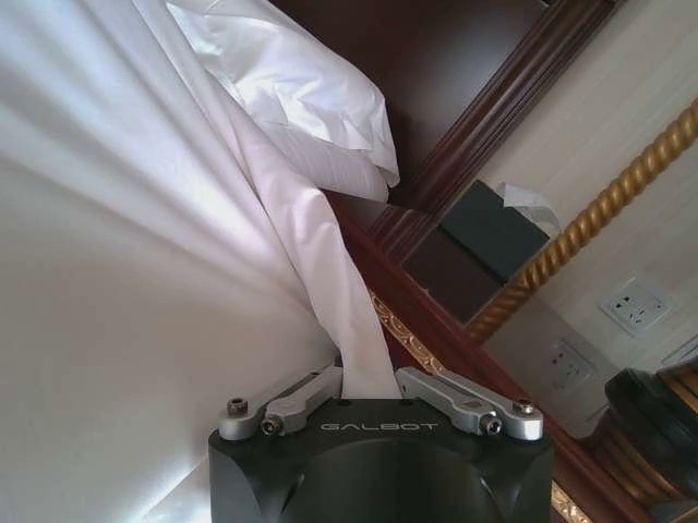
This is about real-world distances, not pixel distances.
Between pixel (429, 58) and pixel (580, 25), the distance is 28.5 centimeters.
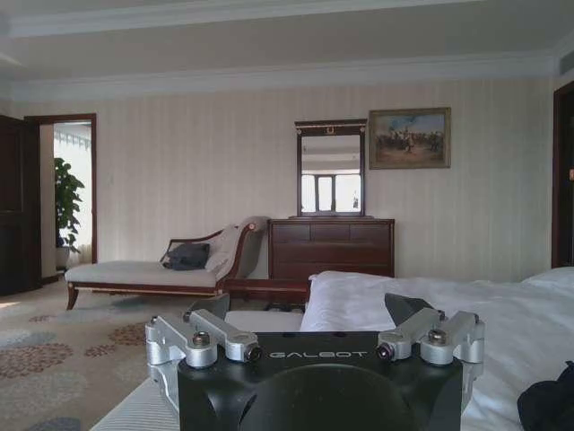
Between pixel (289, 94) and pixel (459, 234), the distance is 226.4 centimeters.
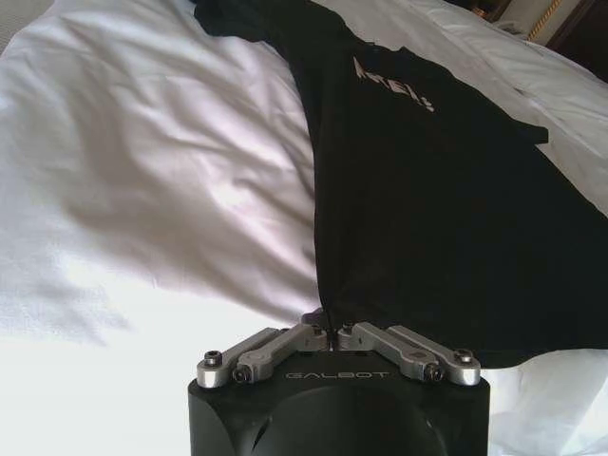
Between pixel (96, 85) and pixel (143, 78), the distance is 4.6 centimeters.
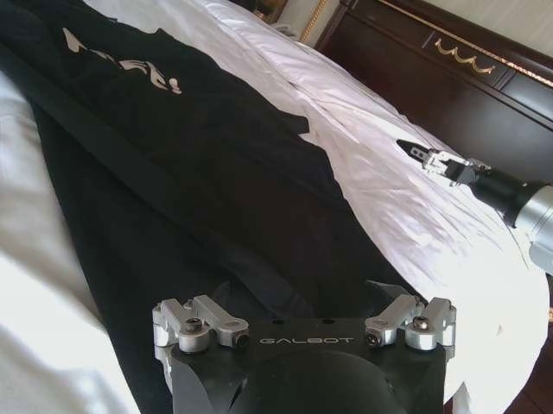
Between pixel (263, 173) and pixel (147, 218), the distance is 20.4 centimeters.
